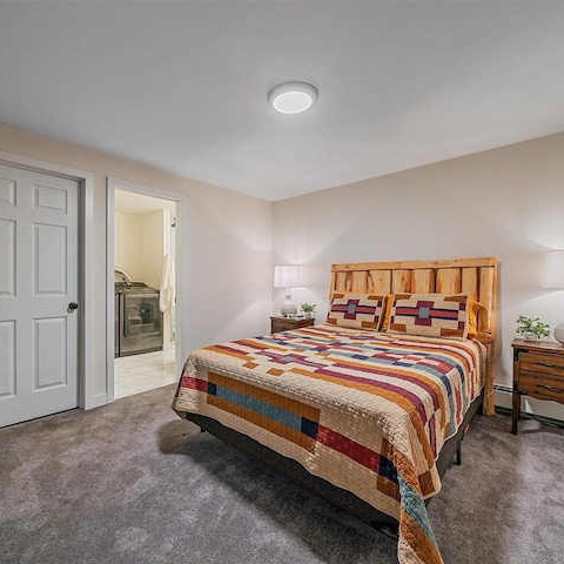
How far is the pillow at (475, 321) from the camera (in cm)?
277.0
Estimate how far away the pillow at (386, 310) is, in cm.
314.6
